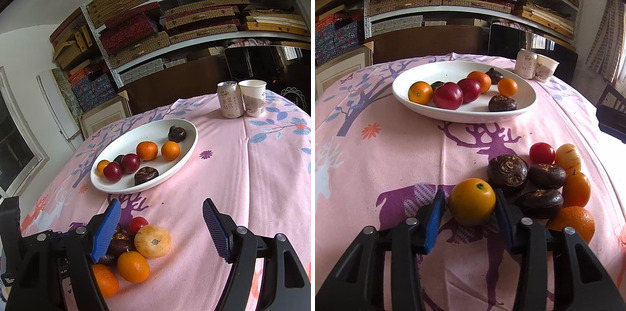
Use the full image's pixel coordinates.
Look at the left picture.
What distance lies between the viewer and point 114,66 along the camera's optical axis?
3.577 ft

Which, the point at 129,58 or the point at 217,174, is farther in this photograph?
the point at 129,58

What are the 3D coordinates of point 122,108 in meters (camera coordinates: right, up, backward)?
(-0.292, 0.418, -1.238)

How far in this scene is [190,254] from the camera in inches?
5.45

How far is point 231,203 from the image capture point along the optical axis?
0.558ft

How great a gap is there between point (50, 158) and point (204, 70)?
1.54m

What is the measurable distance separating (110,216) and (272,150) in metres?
0.26

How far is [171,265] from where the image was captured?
0.14 metres

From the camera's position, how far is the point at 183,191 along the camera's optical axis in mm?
224

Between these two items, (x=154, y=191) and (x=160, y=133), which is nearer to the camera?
(x=154, y=191)

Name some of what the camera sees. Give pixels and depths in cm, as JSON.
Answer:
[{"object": "paper cup", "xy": [253, 98], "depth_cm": 27.1}, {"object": "plate", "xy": [137, 136], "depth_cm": 43.1}, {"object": "drink can", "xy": [229, 99], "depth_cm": 31.1}]

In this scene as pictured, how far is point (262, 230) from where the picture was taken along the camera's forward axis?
0.12 m

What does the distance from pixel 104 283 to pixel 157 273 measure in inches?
2.48

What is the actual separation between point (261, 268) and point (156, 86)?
1.24 m

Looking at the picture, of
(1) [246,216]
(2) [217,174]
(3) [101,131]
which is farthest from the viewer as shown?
(3) [101,131]

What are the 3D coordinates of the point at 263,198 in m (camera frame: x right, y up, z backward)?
(0.140, -0.055, -0.147)

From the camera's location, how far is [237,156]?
232 millimetres

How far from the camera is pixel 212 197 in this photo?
0.627ft
